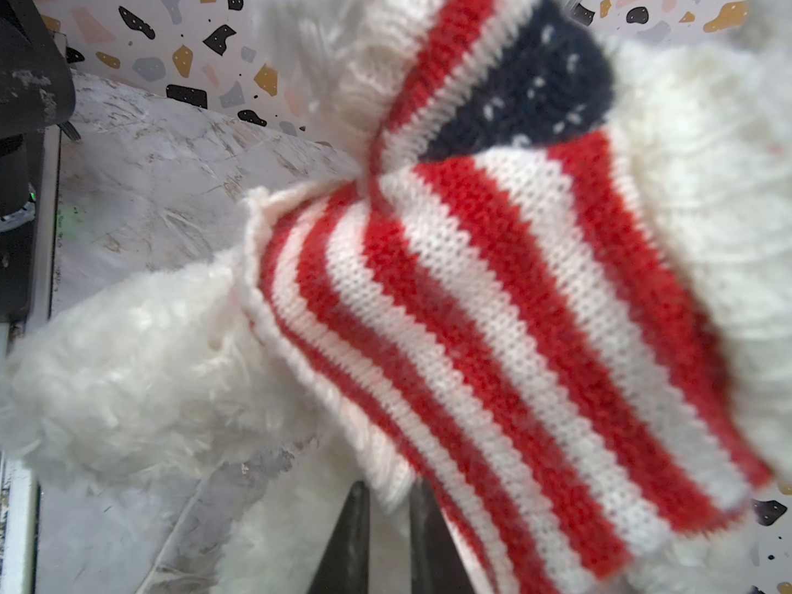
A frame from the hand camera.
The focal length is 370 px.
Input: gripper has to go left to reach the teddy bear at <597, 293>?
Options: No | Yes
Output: No
